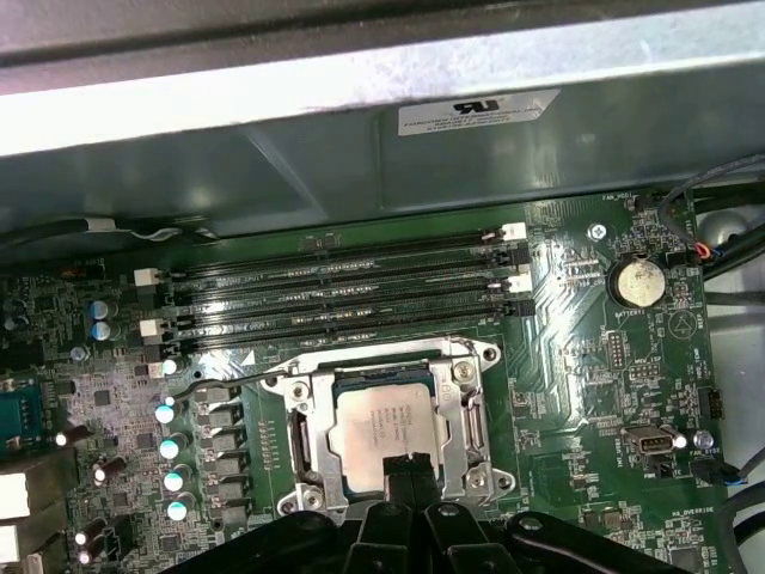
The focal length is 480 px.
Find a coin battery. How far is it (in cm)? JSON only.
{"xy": [636, 284], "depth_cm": 19.7}
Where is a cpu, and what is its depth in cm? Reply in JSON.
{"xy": [380, 416], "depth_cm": 19.6}
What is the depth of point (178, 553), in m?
0.206
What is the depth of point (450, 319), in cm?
20.2
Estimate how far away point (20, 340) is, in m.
0.204
